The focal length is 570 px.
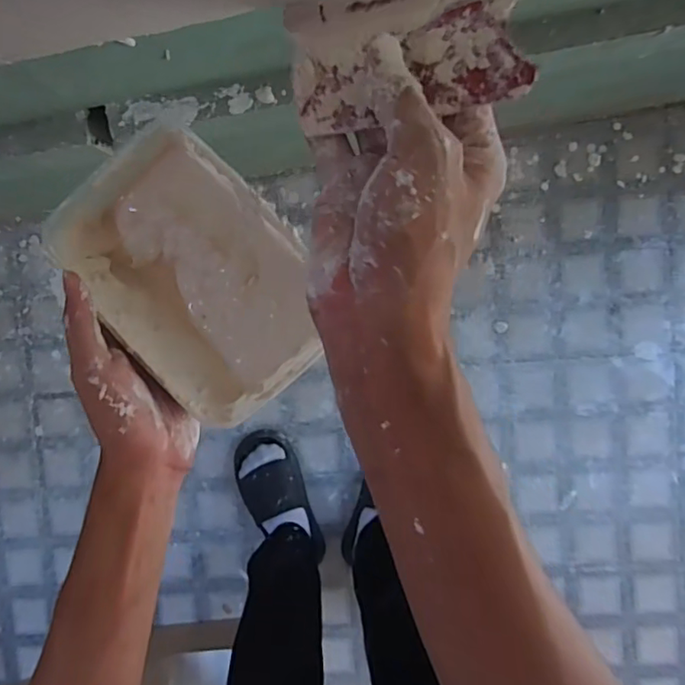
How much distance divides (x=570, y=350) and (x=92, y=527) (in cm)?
96.2

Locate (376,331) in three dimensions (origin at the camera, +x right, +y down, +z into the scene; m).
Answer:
(0.011, -0.005, 0.218)

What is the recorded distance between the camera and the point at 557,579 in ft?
3.825

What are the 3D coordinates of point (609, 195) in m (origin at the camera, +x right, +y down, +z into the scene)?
(0.455, -0.267, 1.050)

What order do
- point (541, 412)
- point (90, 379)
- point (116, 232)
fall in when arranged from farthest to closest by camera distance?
point (541, 412) > point (116, 232) > point (90, 379)

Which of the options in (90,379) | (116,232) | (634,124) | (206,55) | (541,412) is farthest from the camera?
(541,412)

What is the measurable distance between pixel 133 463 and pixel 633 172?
1.019 meters

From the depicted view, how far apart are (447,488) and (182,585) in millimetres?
1041

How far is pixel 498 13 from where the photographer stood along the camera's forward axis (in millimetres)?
248

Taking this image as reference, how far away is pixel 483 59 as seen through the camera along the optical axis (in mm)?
240

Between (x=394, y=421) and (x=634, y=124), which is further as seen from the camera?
(x=634, y=124)

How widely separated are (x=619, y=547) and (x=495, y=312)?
492mm

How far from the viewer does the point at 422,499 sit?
0.787 feet

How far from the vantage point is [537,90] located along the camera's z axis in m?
0.971

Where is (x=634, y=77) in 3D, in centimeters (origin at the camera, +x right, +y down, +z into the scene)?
(46.8, -44.1, 96.7)

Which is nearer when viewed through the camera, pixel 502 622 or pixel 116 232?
pixel 502 622

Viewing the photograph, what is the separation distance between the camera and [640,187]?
104.6 centimetres

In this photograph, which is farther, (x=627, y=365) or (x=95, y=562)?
(x=627, y=365)

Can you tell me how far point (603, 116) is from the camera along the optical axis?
1.007 meters

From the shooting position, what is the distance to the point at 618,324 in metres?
1.091

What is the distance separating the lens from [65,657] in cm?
29.6

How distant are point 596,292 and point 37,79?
0.970 meters

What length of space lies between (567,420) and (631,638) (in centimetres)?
42.0
